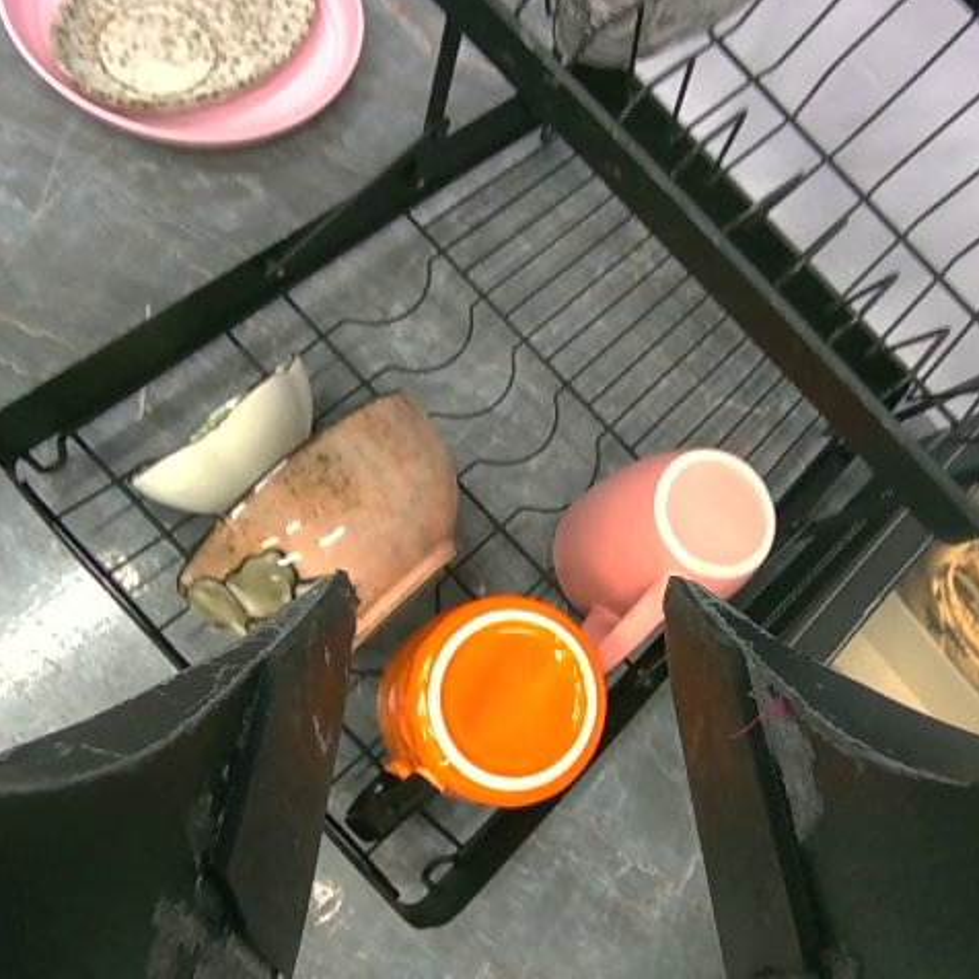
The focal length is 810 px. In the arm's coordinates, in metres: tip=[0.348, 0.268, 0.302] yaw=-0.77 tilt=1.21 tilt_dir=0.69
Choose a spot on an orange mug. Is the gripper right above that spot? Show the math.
Orange mug: pixel (492, 692)
Where the gripper would land: (360, 705)
Gap right in the image ≈ 0.042 m
Gap up in the image ≈ -0.001 m
Image right, in the arm's axes = (cos(yaw), sin(yaw)) = (cos(-0.77), sin(-0.77)) = (0.718, -0.696)
Image up, in the arm's axes = (-sin(yaw), cos(yaw)) = (0.696, 0.718)
Move = gap right · image right + gap up · image up = 0.042 · (0.718, -0.696) + (-0.001) · (0.696, 0.718) = (0.029, -0.030) m
Target = tip + move = (0.348, 0.268) + (0.029, -0.030) = (0.377, 0.238) m
Length of the move = √(0.029² + (-0.030)²) = 0.042 m
Lined up (within 0.02 m)? 0.042 ≥ 0.02, so no
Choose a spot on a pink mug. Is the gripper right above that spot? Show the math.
Pink mug: pixel (690, 515)
Where the gripper would land: (360, 705)
Gap right in the image ≈ 0.123 m
Gap up in the image ≈ 0.072 m
Image right, in the arm's axes = (cos(yaw), sin(yaw)) = (cos(-0.77), sin(-0.77)) = (0.718, -0.696)
Image up, in the arm's axes = (-sin(yaw), cos(yaw)) = (0.696, 0.718)
Move = gap right · image right + gap up · image up = 0.123 · (0.718, -0.696) + 0.072 · (0.696, 0.718) = (0.138, -0.034) m
Target = tip + move = (0.348, 0.268) + (0.138, -0.034) = (0.486, 0.234) m
Length of the move = √(0.138² + (-0.034)²) = 0.142 m
Lined up (within 0.02 m)? 0.142 ≥ 0.02, so no
